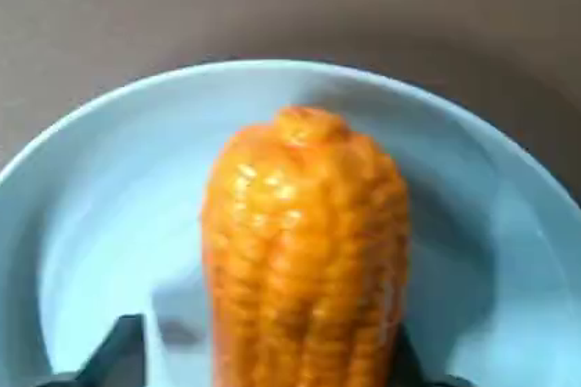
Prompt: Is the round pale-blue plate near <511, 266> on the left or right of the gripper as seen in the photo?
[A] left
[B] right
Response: B

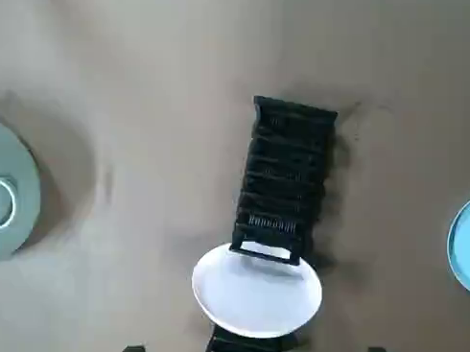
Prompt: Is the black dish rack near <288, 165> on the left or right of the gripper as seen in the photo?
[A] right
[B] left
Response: A

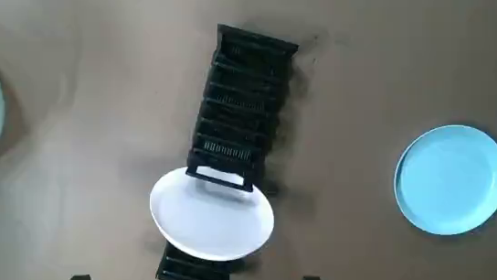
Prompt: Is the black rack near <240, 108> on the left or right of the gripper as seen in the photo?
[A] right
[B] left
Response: A

